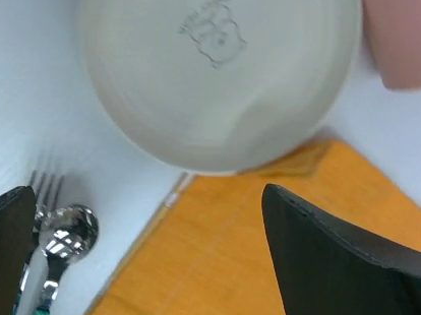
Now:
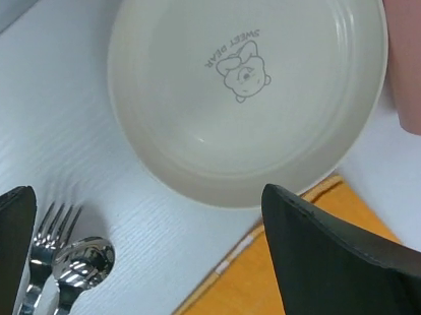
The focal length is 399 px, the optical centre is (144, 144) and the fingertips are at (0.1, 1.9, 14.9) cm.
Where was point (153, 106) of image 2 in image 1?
[129, 75]
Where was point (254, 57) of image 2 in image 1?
[227, 22]
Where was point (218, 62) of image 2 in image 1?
[190, 28]
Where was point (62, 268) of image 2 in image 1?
[48, 238]
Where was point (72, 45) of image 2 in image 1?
[45, 19]
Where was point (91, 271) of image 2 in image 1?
[75, 240]
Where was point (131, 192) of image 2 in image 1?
[115, 161]
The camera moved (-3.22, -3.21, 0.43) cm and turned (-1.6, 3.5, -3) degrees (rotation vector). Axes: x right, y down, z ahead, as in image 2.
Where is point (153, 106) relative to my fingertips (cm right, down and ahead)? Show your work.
Match in image 1: (129, 75)
Lens distortion: small
Corrected for the turn = (129, 75) rotated by (1.6, -3.5, 3) degrees = (108, 62)
Shift in x = 108 − 153 = -45 px
Pixels from centre = 108 − 144 = -36 px
Depth = (focal length × move right − pixels from centre × move ahead) ÷ shift = (399 × (-3.22) − (-36) × 0.43) ÷ (-45) = (-1284.78 − (-15.48)) ÷ (-45) = -1269.3 ÷ (-45) = 28.2 cm
Right of the camera = (x − centre x) × depth ÷ focal length = (153 − 144) × 28.2 ÷ 399 = 0.6 cm
Down from the camera = (y − centre y) × depth ÷ focal length = (106 − 144) × 28.2 ÷ 399 = -2.7 cm
From the fingertips = (right, down, depth) − fingertips = (0.6, -2.7, 28.2) − (0.1, 1.9, 14.9) = (0.5, -4.6, 13.3) cm
Would closing now pinch that exact spot? no
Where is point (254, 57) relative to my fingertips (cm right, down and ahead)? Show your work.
Match in image 1: (227, 22)
Lens distortion: small
Corrected for the turn = (227, 22) rotated by (1.6, -3.5, 3) degrees = (209, 15)
Shift in x = 209 − 254 = -45 px
Pixels from centre = 209 − 144 = 65 px
Depth = (focal length × move right − pixels from centre × move ahead) ÷ shift = (399 × (-3.22) − 65 × 0.43) ÷ (-45) = (-1284.78 − 27.95) ÷ (-45) = -1312.73 ÷ (-45) = 29.2 cm
Right of the camera = (x − centre x) × depth ÷ focal length = (254 − 144) × 29.2 ÷ 399 = 8.1 cm
Down from the camera = (y − centre y) × depth ÷ focal length = (57 − 144) × 29.2 ÷ 399 = -6.4 cm
From the fingertips = (right, down, depth) − fingertips = (8.1, -6.4, 29.2) − (0.1, 1.9, 14.9) = (8.0, -8.3, 14.3) cm
Would closing now pinch that exact spot? no
